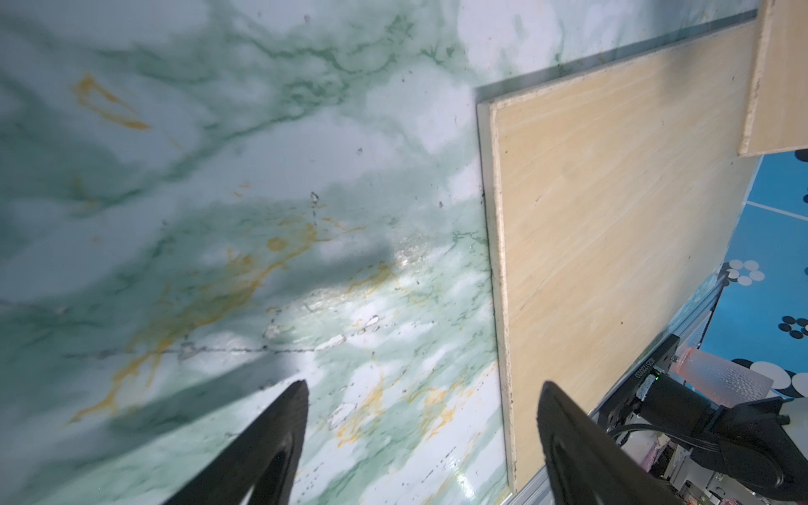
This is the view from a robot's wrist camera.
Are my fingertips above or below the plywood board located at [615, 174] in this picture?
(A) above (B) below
B
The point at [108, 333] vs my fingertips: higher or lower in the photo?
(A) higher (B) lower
A
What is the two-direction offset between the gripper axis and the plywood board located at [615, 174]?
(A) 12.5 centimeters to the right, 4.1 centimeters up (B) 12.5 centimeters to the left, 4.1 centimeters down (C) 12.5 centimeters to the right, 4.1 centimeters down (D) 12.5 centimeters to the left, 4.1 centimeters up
A
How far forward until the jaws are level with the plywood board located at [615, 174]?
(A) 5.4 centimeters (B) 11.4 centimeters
B
